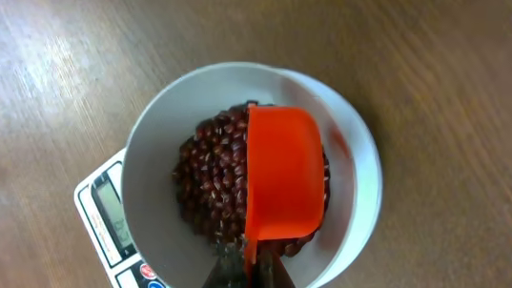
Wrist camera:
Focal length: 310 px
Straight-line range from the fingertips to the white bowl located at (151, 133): 107 mm.
